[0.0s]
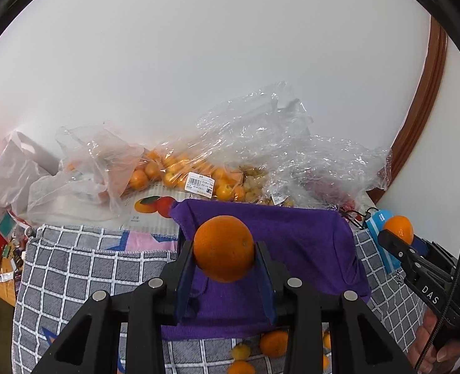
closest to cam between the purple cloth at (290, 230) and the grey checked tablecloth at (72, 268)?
The grey checked tablecloth.
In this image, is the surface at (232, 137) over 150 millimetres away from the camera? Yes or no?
Yes.
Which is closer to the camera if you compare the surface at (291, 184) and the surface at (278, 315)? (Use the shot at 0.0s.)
The surface at (278, 315).
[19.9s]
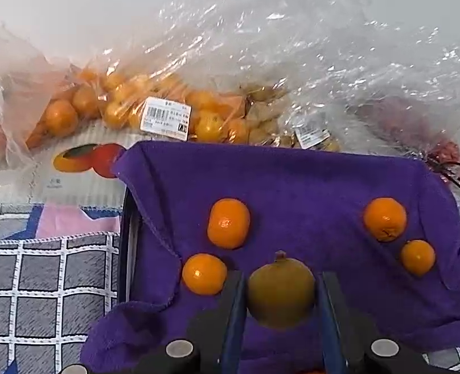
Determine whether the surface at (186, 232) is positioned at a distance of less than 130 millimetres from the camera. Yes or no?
No.
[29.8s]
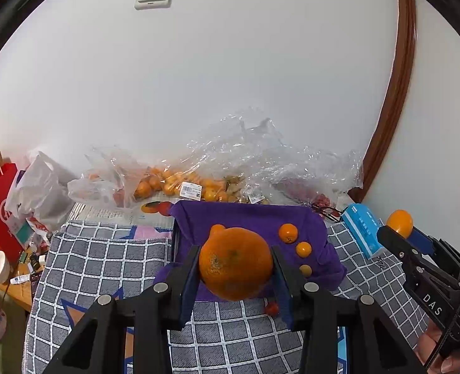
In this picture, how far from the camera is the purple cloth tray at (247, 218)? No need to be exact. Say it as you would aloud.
Four hundred thirty-nine millimetres.
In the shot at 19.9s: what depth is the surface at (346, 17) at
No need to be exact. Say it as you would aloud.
Three hundred forty-nine millimetres.
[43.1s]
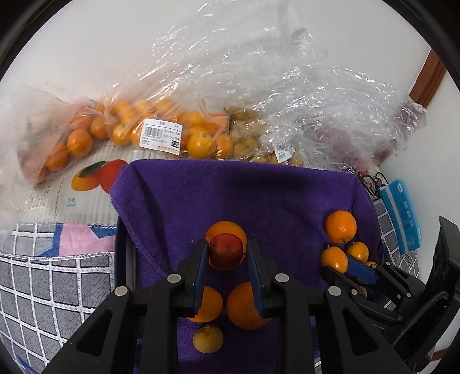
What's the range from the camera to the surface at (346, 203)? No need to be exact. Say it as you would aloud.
Two hundred twenty-eight millimetres.
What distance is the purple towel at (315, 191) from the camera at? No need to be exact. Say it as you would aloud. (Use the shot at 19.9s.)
Three hundred fifty-three millimetres.
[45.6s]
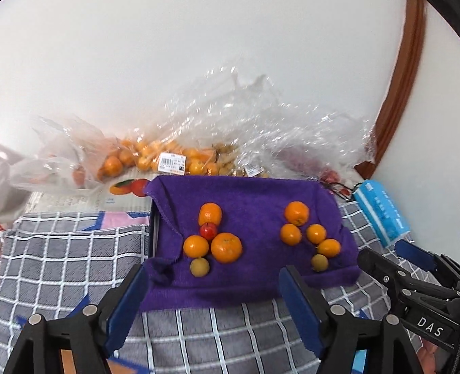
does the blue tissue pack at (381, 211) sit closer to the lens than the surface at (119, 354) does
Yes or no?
No.
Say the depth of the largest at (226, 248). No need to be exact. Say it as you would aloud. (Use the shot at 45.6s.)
Two hundred sixty-two millimetres.
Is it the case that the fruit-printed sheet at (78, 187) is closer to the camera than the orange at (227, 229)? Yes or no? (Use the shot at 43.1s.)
No.
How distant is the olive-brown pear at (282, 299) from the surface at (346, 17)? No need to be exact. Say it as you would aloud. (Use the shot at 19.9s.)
Three hundred fifty-two millimetres.
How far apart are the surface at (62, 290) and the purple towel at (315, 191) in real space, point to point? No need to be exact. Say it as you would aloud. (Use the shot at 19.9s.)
Two hundred fifty-eight millimetres.
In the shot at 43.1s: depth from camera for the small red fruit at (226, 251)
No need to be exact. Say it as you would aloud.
One hundred fourteen millimetres.
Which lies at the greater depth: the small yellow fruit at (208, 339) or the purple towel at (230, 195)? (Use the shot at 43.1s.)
The purple towel.
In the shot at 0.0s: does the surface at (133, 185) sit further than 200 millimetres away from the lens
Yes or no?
Yes.
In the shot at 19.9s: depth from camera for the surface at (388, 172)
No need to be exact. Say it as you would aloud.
Three hundred sixty-one millimetres.
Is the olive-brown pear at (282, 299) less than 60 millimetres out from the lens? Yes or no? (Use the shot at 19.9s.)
No.
